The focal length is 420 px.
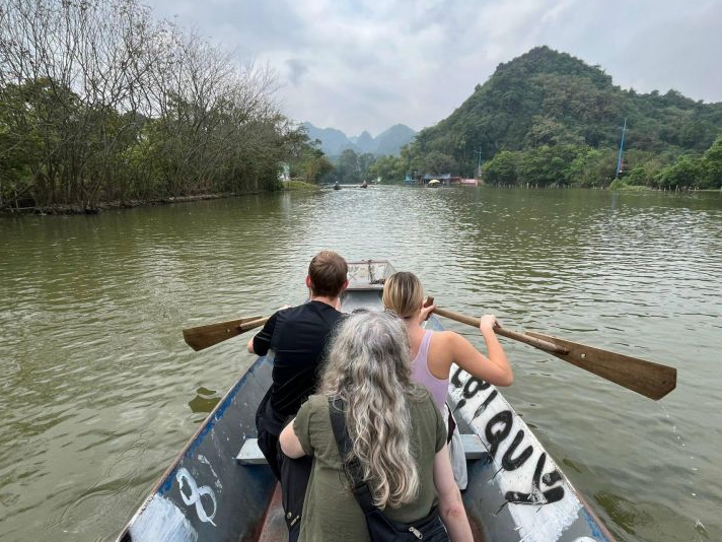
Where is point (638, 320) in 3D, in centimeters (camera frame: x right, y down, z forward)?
(493, 87, 742)

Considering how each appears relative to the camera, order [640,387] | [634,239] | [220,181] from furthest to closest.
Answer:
1. [220,181]
2. [634,239]
3. [640,387]

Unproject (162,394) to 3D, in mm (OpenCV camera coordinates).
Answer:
(-2366, 1464, 5167)

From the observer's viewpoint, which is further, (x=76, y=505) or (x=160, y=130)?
(x=160, y=130)

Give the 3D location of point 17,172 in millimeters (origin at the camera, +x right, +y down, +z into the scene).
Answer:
(-19127, -5546, 23855)

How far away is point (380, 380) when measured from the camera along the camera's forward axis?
1511 millimetres

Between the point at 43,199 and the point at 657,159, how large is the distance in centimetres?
7873

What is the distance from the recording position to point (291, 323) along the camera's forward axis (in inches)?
89.9

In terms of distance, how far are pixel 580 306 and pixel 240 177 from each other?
49047mm

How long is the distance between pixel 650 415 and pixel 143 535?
497 cm

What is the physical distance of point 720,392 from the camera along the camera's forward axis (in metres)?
5.11

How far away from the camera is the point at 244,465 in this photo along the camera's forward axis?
3.19 metres

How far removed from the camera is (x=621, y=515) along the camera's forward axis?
3364 millimetres

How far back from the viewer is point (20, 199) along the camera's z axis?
2505 cm

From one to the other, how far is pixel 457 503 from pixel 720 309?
8.81 metres

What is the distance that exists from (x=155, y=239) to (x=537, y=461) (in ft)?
54.3

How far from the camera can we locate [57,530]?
3275mm

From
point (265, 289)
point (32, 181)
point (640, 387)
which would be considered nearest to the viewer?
point (640, 387)

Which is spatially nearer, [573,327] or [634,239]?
[573,327]

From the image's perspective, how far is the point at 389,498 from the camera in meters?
1.52

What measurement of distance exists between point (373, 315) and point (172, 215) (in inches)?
1040

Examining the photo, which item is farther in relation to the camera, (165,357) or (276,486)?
(165,357)

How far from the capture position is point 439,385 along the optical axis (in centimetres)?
251
